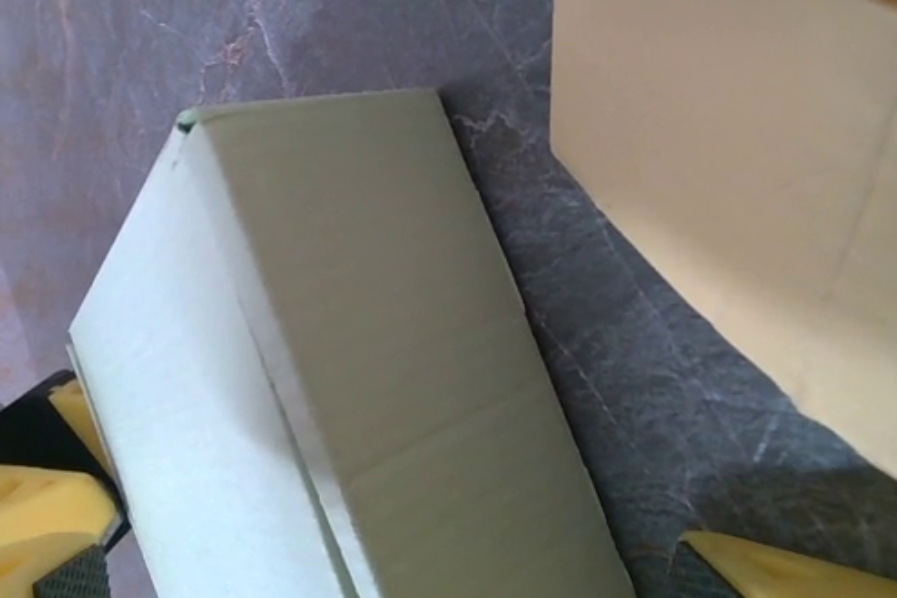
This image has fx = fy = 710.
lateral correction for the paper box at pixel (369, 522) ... Left by 2 mm
